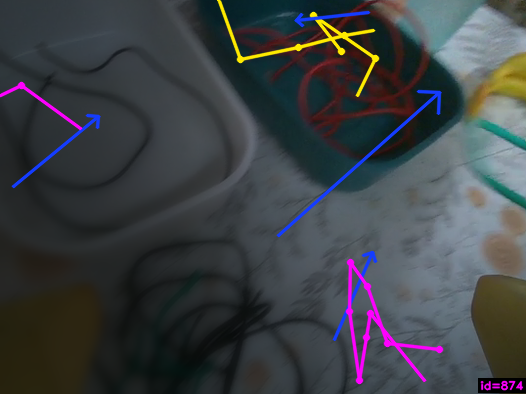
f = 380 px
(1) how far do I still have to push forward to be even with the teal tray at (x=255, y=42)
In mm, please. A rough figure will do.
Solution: 351 mm
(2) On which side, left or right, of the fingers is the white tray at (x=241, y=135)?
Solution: Left
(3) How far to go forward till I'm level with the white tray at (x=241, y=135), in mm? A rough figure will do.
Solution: 191 mm
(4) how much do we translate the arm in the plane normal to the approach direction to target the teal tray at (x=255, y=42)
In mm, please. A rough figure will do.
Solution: 27 mm left / 7 mm up
